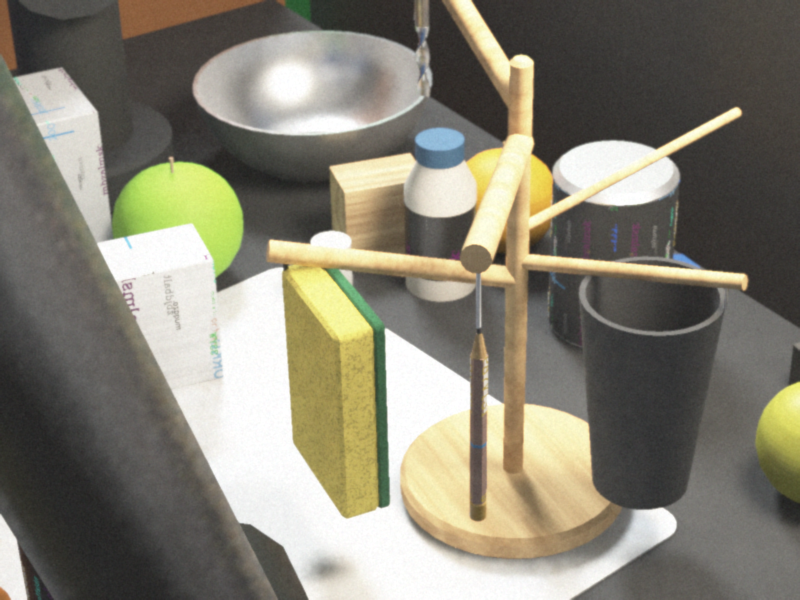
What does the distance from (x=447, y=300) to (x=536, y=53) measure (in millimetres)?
277

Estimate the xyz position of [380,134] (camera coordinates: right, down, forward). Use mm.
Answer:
(-13, -113, 1186)

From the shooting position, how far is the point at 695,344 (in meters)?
0.809

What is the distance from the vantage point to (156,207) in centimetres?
107.3

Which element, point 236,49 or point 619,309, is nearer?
point 619,309

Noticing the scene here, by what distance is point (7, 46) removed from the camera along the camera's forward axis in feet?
4.579

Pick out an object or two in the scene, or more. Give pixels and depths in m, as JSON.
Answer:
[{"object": "cup", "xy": [646, 381], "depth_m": 0.818}, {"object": "block", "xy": [371, 203], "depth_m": 1.120}]

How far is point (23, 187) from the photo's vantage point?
48.9 cm

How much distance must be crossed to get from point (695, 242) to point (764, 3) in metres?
0.197

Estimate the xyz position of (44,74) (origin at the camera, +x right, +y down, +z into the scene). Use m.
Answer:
(-0.225, -0.143, 1.102)

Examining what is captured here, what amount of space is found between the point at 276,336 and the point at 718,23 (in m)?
0.348

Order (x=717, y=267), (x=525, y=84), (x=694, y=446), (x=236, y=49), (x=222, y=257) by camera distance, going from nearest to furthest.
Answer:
(x=525, y=84) < (x=694, y=446) < (x=222, y=257) < (x=717, y=267) < (x=236, y=49)

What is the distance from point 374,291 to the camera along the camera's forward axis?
3.658 ft

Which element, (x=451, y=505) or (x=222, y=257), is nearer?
(x=451, y=505)

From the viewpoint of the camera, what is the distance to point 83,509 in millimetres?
542

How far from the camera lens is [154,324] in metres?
0.998

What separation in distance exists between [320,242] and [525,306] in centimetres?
23.0

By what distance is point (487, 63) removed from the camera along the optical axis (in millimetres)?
828
